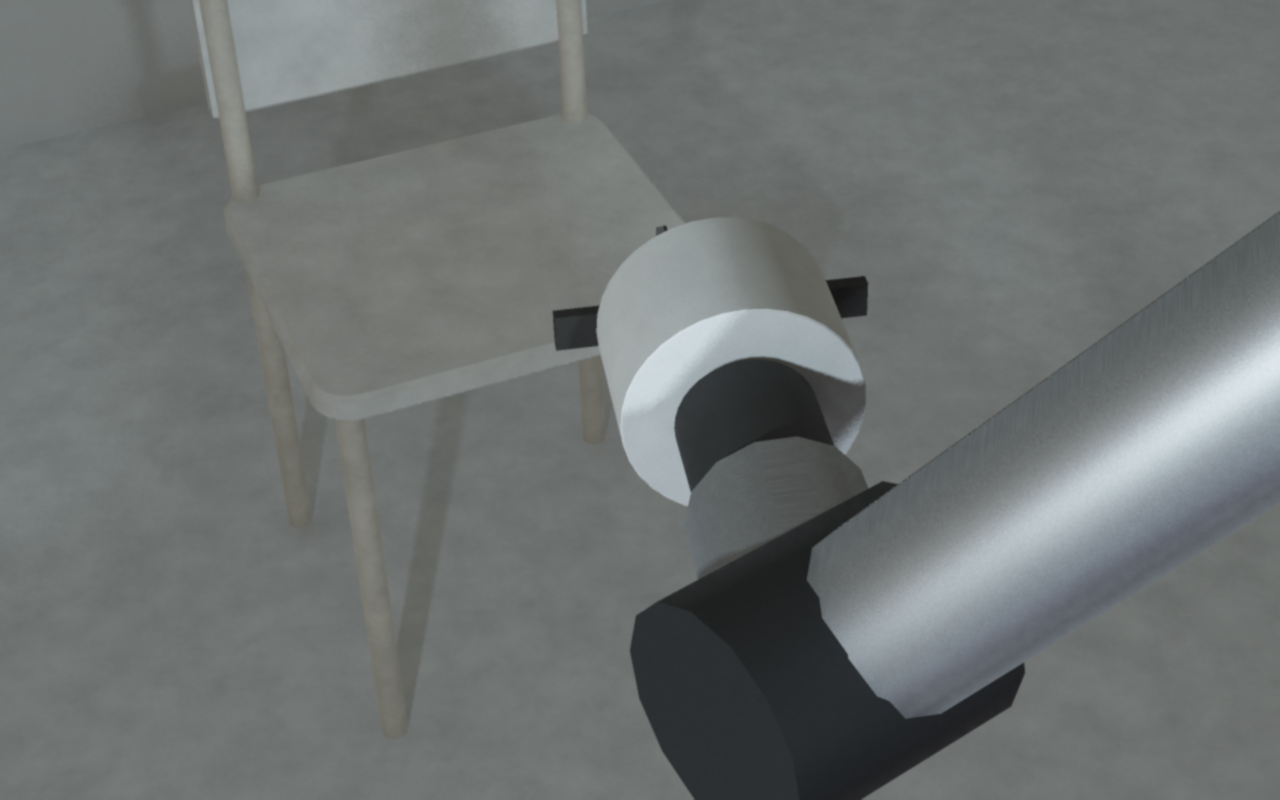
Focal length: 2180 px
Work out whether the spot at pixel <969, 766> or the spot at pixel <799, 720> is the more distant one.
The spot at pixel <969, 766>.
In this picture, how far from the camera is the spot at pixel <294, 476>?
8.4 feet.
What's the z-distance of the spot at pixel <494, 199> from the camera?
7.6 feet.
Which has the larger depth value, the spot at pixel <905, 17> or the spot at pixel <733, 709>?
The spot at pixel <905, 17>.
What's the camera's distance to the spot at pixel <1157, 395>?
1.7 feet.
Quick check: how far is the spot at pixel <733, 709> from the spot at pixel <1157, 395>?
0.5 feet.
